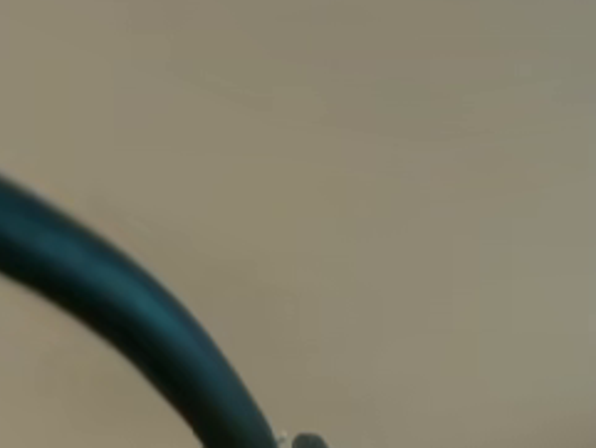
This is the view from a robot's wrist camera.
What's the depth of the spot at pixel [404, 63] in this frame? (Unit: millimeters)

about 373 millimeters

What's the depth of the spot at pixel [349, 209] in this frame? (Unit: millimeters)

about 438 millimeters

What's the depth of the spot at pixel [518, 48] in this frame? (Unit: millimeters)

about 380 millimeters

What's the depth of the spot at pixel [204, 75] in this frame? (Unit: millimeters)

about 358 millimeters

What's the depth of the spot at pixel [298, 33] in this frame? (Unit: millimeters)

about 352 millimeters

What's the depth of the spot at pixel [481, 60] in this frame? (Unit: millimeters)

about 381 millimeters

